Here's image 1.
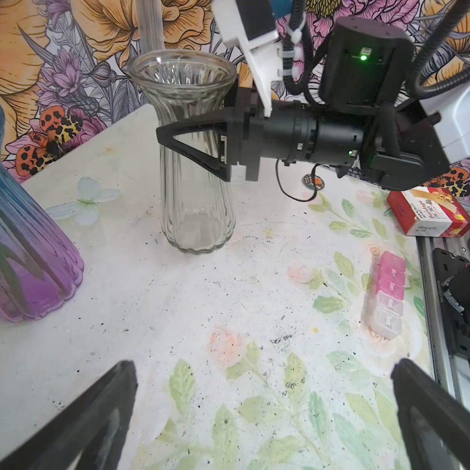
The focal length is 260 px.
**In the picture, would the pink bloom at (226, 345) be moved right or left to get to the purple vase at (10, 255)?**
Left

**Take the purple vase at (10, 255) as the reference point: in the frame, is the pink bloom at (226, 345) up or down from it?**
Down

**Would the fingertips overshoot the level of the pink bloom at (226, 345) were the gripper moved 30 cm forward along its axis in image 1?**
Yes

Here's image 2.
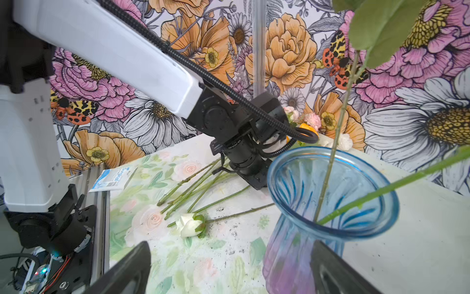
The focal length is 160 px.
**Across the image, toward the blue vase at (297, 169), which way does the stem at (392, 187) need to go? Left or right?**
Left

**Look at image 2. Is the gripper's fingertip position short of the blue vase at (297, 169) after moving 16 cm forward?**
No

